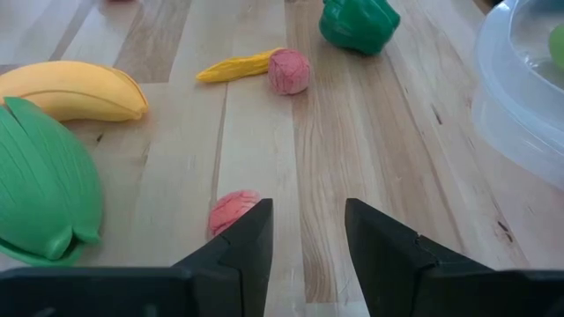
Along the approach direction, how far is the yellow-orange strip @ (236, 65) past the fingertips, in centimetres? 11.3
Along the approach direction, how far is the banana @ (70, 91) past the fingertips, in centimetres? 6.9
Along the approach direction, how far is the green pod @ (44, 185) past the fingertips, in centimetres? 1.0
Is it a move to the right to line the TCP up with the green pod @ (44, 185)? No.
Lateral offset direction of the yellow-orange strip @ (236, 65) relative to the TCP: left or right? left
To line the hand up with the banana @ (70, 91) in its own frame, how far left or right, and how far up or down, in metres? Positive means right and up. -0.132, 0.036
